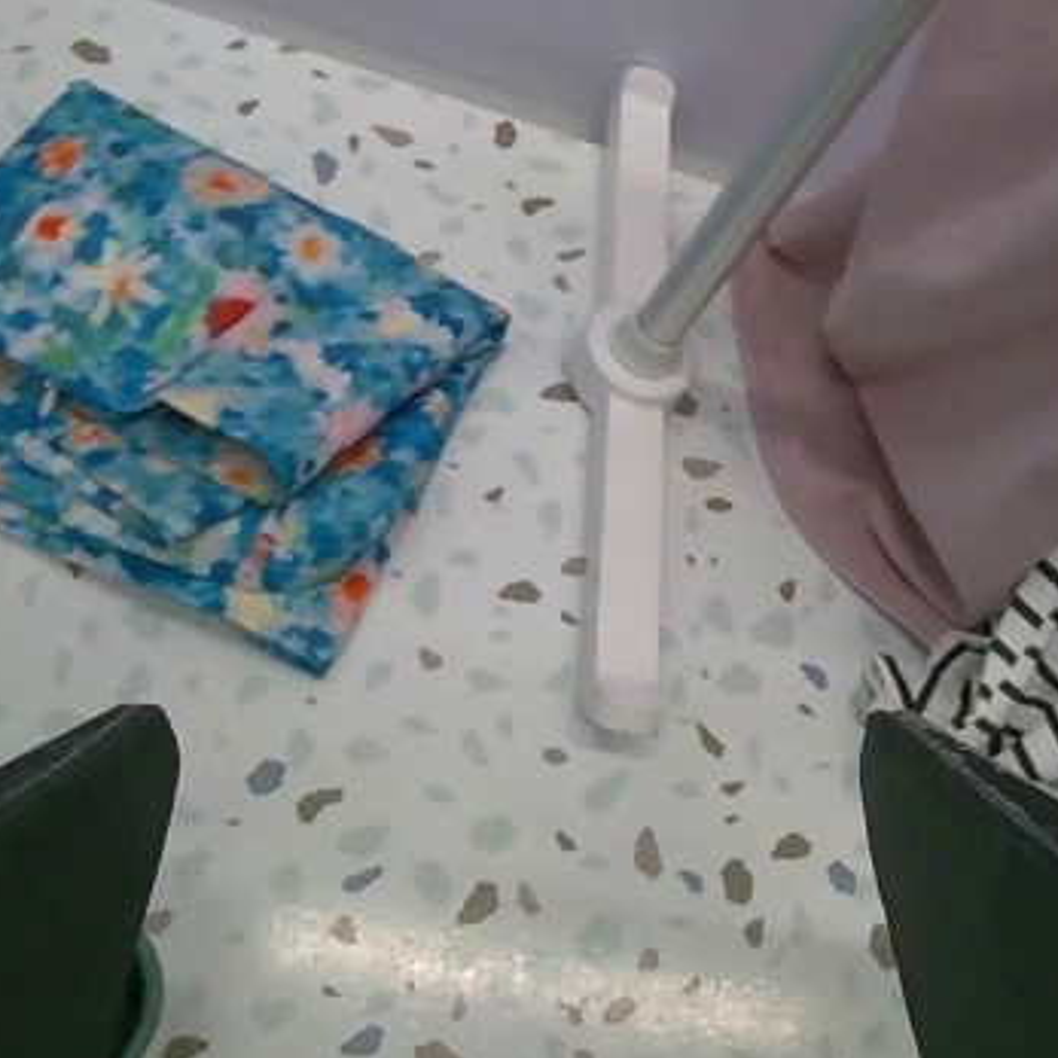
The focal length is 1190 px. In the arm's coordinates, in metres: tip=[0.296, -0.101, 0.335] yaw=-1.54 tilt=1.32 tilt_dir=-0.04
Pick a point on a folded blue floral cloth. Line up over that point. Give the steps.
Folded blue floral cloth: pixel (147, 370)
Where the gripper would land: (288, 1003)
Offset right in the image ≈ -0.084 m
Offset up in the image ≈ 0.232 m
Image right, in the arm's axes = (cos(yaw), sin(yaw)) = (cos(-1.54), sin(-1.54)) = (0.031, -1.000)
Image up, in the arm's axes = (-sin(yaw), cos(yaw)) = (1.000, 0.031)
Move = offset right × image right + offset up × image up = -0.084 × (0.031, -1.000) + 0.232 × (1.000, 0.031) = (0.229, 0.091) m
Target = tip + move = (0.296, -0.101) + (0.229, 0.091) = (0.525, -0.010) m
Distance to move = √(0.229² + 0.091²) = 0.246 m
Lined up already (within 0.02 m)? 0.246 ≥ 0.02, so no
